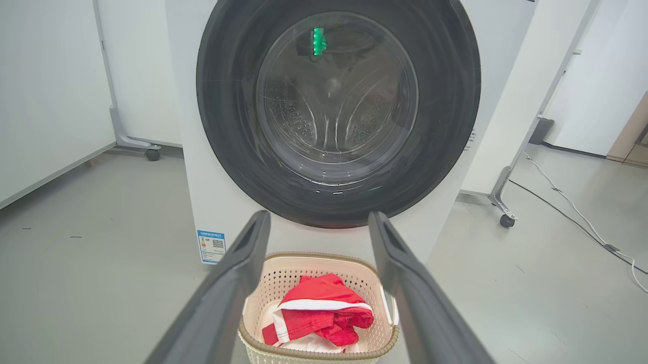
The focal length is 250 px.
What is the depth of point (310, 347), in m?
0.448
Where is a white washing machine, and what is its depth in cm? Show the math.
Pixel: (340, 90)
Opposite edges: (181, 131), (484, 131)
Apparent size = 484 - 181 = 303 px
Physical size ≈ 57.4 cm
Distance from the camera = focal length * physical size / apparent size = 250 * 57.4 / 303 = 47.4 cm
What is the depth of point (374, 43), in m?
0.411
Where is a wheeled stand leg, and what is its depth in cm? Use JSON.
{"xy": [507, 220], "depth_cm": 104.3}
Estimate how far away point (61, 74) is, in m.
0.752
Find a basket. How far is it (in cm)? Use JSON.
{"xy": [286, 266], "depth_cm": 55.3}
